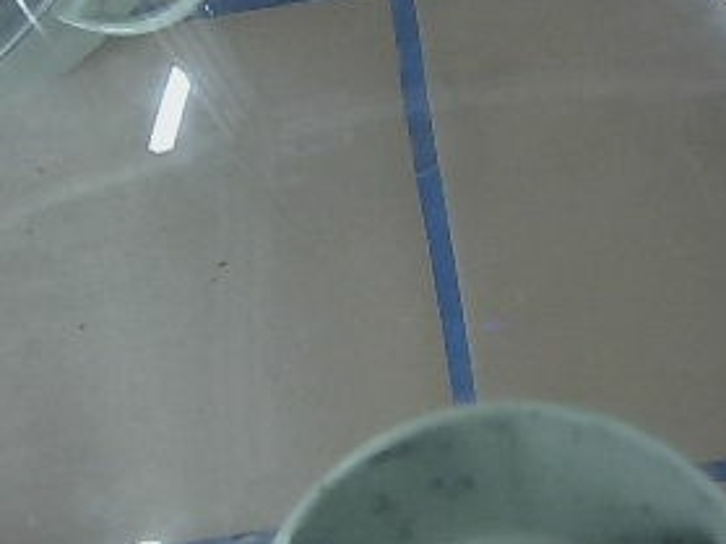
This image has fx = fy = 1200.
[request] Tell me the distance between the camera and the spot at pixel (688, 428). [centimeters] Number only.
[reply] 53.1
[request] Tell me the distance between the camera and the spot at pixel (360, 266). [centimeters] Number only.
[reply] 51.8
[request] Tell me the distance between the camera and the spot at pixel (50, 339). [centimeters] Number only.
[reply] 53.5
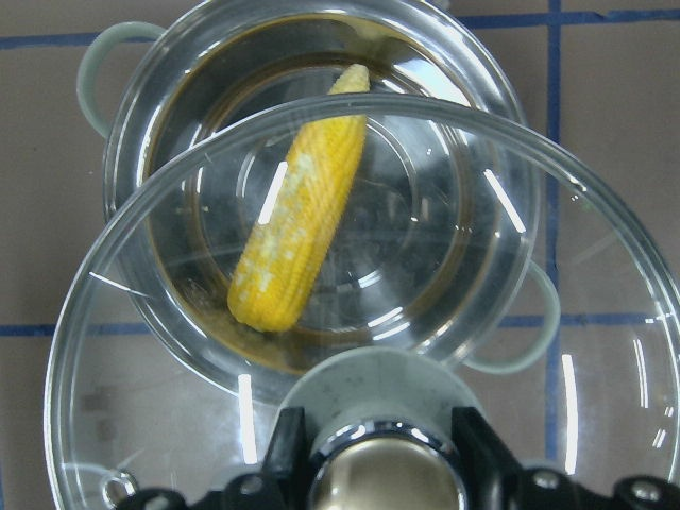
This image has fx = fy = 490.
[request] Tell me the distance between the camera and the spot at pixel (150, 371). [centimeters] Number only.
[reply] 34.2
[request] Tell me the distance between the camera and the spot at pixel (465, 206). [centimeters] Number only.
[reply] 30.5
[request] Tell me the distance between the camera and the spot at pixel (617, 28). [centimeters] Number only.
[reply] 38.2
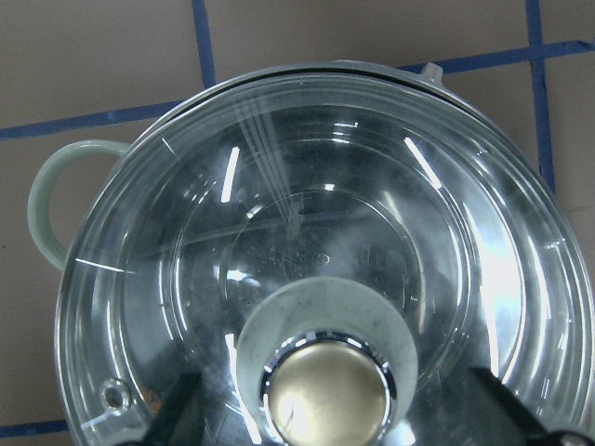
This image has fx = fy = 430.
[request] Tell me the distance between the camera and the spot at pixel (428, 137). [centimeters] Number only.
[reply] 19.6
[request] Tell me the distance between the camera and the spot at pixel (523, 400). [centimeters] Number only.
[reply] 20.5
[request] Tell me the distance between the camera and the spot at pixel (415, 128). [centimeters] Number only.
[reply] 19.4
